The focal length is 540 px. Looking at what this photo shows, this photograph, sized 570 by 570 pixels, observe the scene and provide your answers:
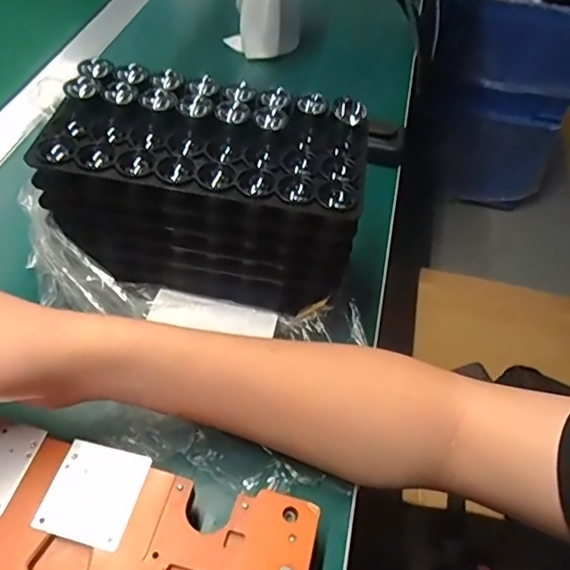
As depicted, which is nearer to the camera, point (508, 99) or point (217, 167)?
point (217, 167)

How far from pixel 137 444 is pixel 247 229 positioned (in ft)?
0.482

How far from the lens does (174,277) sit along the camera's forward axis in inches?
14.49

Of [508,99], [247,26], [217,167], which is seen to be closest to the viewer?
[217,167]

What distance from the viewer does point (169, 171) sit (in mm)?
315

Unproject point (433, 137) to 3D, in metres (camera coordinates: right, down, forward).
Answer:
(0.380, -0.378, 1.376)

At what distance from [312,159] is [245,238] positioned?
0.207ft

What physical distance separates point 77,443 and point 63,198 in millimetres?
145

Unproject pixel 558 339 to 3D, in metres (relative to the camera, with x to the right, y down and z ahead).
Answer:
(0.449, 0.089, 0.884)

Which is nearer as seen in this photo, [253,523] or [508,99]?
[253,523]

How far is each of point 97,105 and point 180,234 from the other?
0.305ft

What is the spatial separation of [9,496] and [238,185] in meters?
0.203

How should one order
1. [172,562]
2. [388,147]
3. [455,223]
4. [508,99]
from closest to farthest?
[172,562], [388,147], [508,99], [455,223]

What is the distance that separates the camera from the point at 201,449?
315mm

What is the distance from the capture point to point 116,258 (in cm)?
35.7

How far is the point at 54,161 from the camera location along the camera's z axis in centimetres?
30.6

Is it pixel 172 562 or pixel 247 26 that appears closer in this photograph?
pixel 172 562

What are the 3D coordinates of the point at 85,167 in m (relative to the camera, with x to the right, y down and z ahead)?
(-0.113, -0.066, 0.305)

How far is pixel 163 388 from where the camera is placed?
281 millimetres

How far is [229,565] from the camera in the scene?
26.7cm

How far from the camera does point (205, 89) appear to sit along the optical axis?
1.119ft

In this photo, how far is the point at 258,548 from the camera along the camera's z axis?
0.893 ft

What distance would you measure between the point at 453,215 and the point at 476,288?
75.4 centimetres
